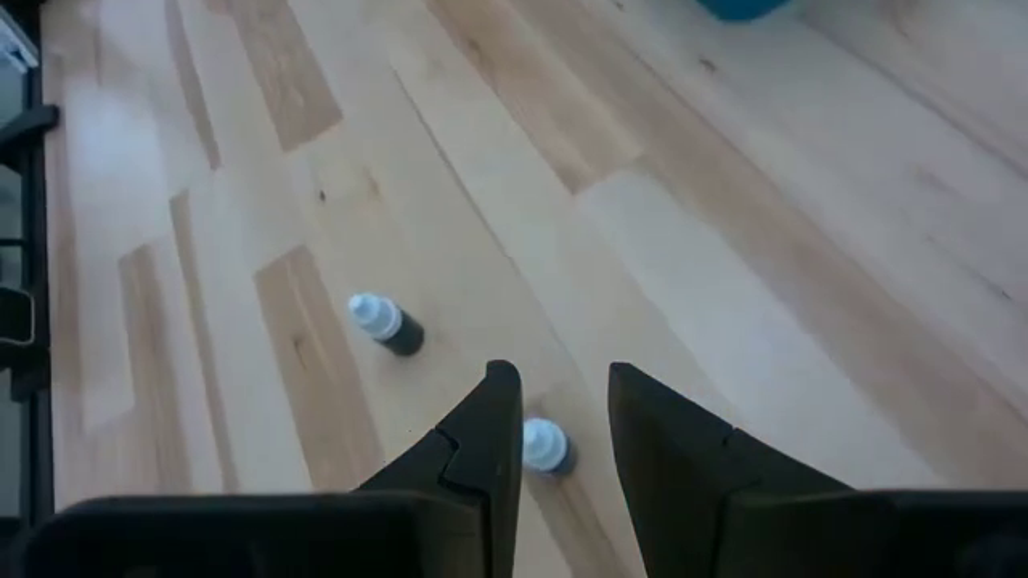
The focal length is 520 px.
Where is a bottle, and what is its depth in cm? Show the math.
Location: (383, 320)
Endpoints: (373, 338), (399, 307)
Span in the image = √((399 - 373)² + (338 - 307)²) = 40 px
Actual span ≈ 1.8 cm
Depth = focal length · actual span / span in the image = 520 · 1.8 / 40 = 23.4 cm
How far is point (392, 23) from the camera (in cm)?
37.1
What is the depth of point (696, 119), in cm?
26.7
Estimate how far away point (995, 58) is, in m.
0.236
